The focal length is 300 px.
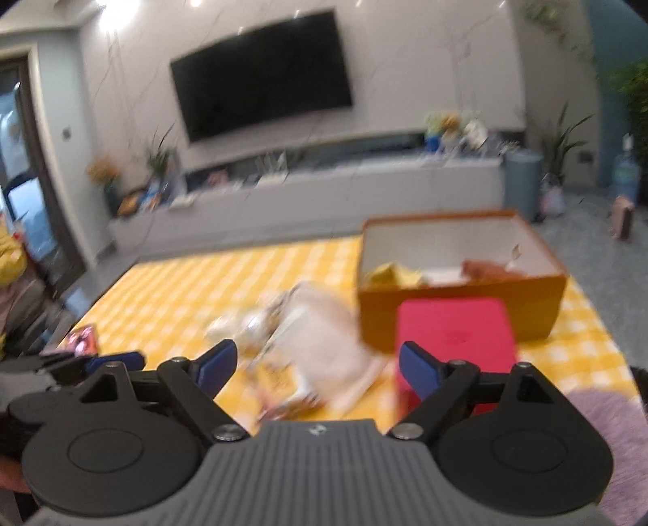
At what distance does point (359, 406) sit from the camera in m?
0.347

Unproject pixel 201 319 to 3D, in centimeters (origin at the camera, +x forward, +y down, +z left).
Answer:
(56.9, 9.1, 23.1)

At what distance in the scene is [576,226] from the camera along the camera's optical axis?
4.242 feet

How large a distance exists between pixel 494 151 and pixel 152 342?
201.0cm

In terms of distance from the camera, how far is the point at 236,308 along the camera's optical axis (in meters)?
0.578

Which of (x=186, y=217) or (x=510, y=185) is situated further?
(x=186, y=217)

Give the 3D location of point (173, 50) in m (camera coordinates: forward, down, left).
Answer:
(1.569, -1.608, 1.045)

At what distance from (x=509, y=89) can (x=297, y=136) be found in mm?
1478

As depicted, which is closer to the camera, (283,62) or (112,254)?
(283,62)

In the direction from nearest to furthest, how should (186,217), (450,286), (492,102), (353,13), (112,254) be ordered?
1. (450,286)
2. (353,13)
3. (492,102)
4. (186,217)
5. (112,254)

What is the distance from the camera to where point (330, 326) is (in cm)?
40.7

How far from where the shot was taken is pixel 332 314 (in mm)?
444

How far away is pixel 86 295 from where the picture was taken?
179.4 centimetres

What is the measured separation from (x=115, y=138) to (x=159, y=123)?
540 mm

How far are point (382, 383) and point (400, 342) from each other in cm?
12.0

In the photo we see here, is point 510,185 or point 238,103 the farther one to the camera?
point 238,103

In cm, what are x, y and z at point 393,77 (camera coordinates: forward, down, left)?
(154.7, -120.4, -45.7)

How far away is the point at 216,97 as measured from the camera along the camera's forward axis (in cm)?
168.1

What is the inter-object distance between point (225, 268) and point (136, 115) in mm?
2105

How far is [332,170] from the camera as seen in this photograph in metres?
1.819

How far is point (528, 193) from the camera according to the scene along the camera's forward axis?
1342 mm

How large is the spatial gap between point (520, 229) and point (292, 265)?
47.6 centimetres

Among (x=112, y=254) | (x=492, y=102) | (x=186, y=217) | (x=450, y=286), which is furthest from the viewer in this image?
(x=112, y=254)
